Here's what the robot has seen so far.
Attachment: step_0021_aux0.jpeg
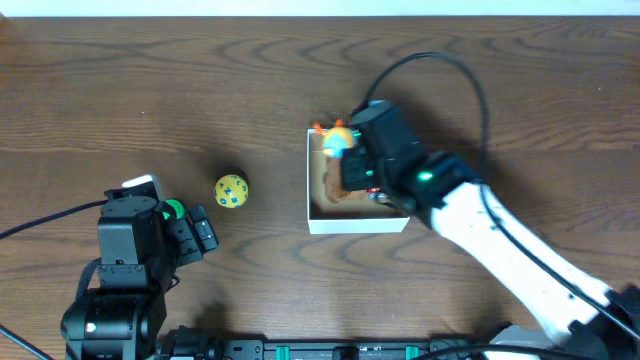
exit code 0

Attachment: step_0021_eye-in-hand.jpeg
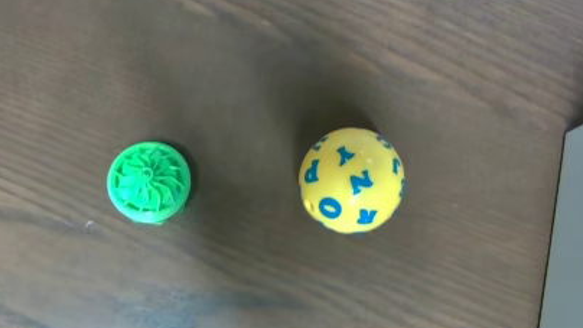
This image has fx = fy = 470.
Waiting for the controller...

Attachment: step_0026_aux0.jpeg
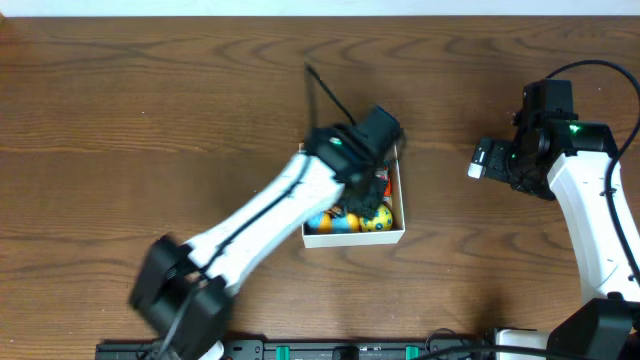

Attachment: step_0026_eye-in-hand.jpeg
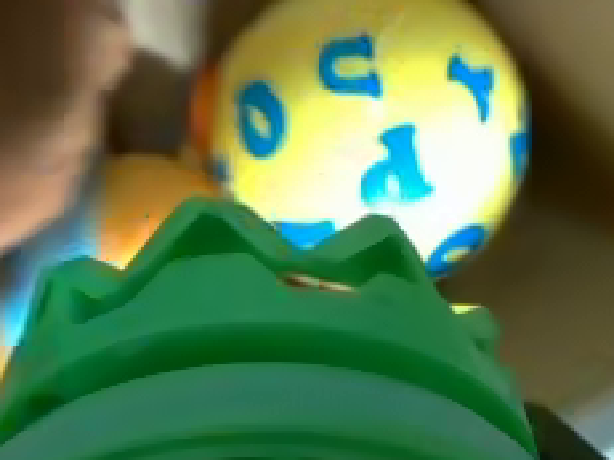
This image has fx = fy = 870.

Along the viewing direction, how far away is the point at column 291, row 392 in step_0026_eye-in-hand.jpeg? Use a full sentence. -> The camera is separated from the point at column 291, row 392 in step_0026_eye-in-hand.jpeg by 6.3 centimeters.
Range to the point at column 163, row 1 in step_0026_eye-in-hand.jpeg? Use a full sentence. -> In camera coordinates, the point at column 163, row 1 in step_0026_eye-in-hand.jpeg has a depth of 18.9 centimeters.
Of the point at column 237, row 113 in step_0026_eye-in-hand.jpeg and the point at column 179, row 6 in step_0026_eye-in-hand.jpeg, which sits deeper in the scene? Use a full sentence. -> Comparing the point at column 237, row 113 in step_0026_eye-in-hand.jpeg with the point at column 179, row 6 in step_0026_eye-in-hand.jpeg, the object at greater depth is the point at column 179, row 6 in step_0026_eye-in-hand.jpeg.
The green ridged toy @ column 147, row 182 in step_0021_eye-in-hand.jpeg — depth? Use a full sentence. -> The camera sees the green ridged toy @ column 147, row 182 in step_0021_eye-in-hand.jpeg at a depth of 28.3 centimeters.
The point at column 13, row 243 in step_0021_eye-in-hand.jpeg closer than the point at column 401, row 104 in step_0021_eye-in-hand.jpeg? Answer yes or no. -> yes
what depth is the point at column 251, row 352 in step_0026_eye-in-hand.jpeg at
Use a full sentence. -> Along the camera's viewing axis, the point at column 251, row 352 in step_0026_eye-in-hand.jpeg is 6.9 centimeters out.
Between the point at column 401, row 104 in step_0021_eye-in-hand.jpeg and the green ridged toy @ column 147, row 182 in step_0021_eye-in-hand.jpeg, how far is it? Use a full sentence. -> The Euclidean distance from the green ridged toy @ column 147, row 182 in step_0021_eye-in-hand.jpeg to the point at column 401, row 104 in step_0021_eye-in-hand.jpeg measures 19.5 centimeters.
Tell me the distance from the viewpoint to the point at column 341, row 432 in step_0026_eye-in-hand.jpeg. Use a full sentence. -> The camera is separated from the point at column 341, row 432 in step_0026_eye-in-hand.jpeg by 6.2 centimeters.
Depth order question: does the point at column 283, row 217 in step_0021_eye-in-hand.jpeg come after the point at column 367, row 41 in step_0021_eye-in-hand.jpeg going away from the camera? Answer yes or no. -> no
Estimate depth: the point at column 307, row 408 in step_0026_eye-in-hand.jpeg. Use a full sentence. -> The range from the camera to the point at column 307, row 408 in step_0026_eye-in-hand.jpeg is 6.2 centimeters.
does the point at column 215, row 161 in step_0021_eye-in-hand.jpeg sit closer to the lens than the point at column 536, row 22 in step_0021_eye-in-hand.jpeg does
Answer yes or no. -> yes
